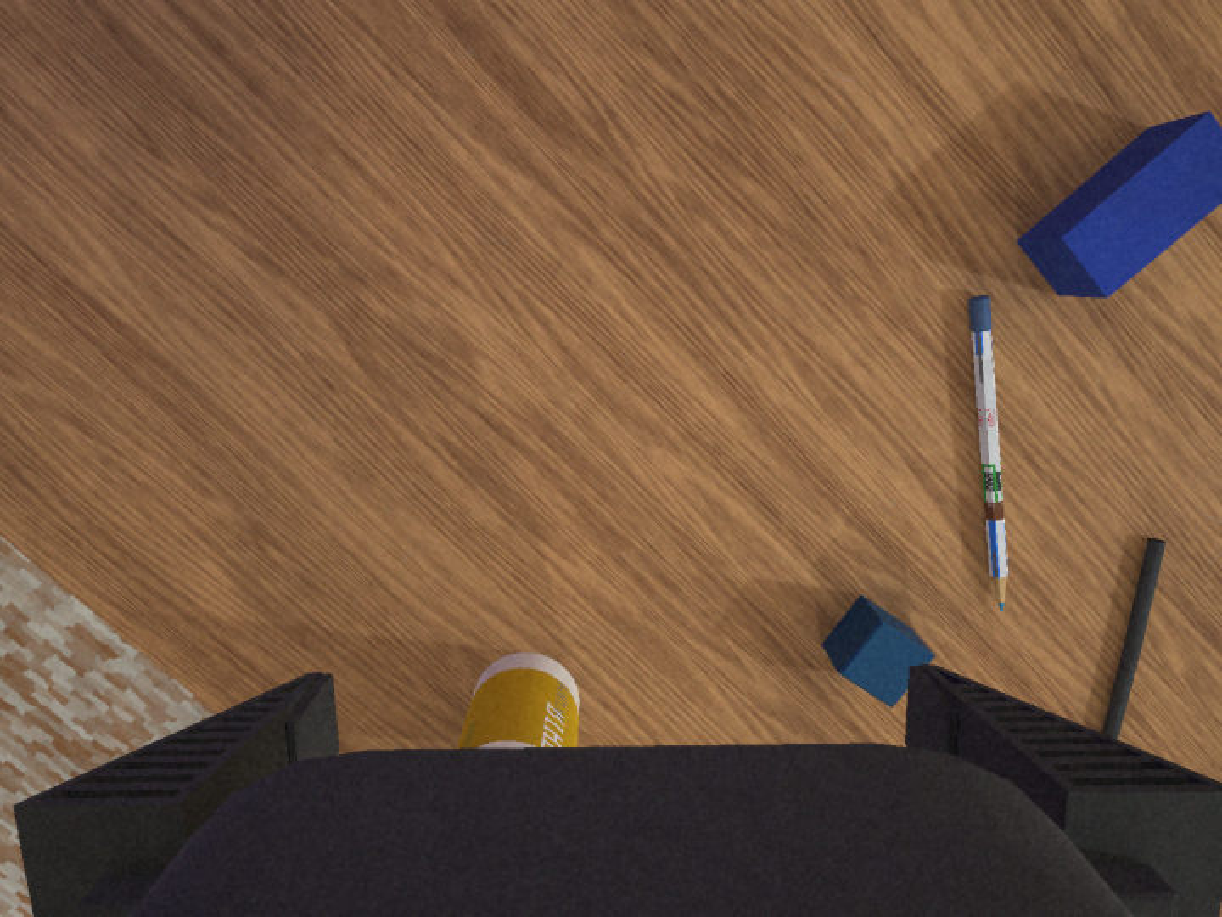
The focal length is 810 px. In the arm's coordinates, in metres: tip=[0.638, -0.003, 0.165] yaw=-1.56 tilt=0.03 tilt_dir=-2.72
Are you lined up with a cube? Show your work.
Cube: pixel (876, 651)
Going straight down, the gripper lands at: (611, 456)
Error right in the image ≈ 0.110 m
Error up in the image ≈ -0.079 m
Image right, in the arm's axes = (cos(yaw), sin(yaw)) = (cos(-1.56), sin(-1.56)) = (0.011, -1.000)
Image up, in the arm's axes = (-sin(yaw), cos(yaw)) = (1.000, 0.011)
Move = error right × image right + error up × image up = 0.110 × (0.011, -1.000) + (-0.079) × (1.000, 0.011) = (-0.078, -0.111) m
Target = tip + move = (0.638, -0.003) + (-0.078, -0.111) = (0.560, -0.114) m
Length of the move = √((-0.078)² + (-0.111)²) = 0.136 m
Lined up (within 0.02 m)? 0.136 ≥ 0.02, so no
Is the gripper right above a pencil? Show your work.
Pencil: pixel (988, 442)
Going straight down, the gripper lands at: (611, 456)
Error right in the image ≈ 0.160 m
Error up in the image ≈ 0.004 m
Image right, in the arm's axes = (cos(yaw), sin(yaw)) = (cos(-1.56), sin(-1.56)) = (0.011, -1.000)
Image up, in the arm's axes = (-sin(yaw), cos(yaw)) = (1.000, 0.011)
Move = error right × image right + error up × image up = 0.160 × (0.011, -1.000) + 0.004 × (1.000, 0.011) = (0.006, -0.160) m
Target = tip + move = (0.638, -0.003) + (0.006, -0.160) = (0.644, -0.163) m
Length of the move = √(0.006² + (-0.160)²) = 0.160 m
Lined up (within 0.02 m)? 0.160 ≥ 0.02, so no
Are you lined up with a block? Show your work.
Block: pixel (1131, 209)
Going straight down, the gripper lands at: (611, 456)
Error right in the image ≈ 0.192 m
Error up in the image ≈ 0.097 m
Image right, in the arm's axes = (cos(yaw), sin(yaw)) = (cos(-1.56), sin(-1.56)) = (0.011, -1.000)
Image up, in the arm's axes = (-sin(yaw), cos(yaw)) = (1.000, 0.011)
Move = error right × image right + error up × image up = 0.192 × (0.011, -1.000) + 0.097 × (1.000, 0.011) = (0.099, -0.191) m
Target = tip + move = (0.638, -0.003) + (0.099, -0.191) = (0.737, -0.194) m
Length of the move = √(0.099² + (-0.191)²) = 0.215 m
Lined up (within 0.02 m)? 0.215 ≥ 0.02, so no
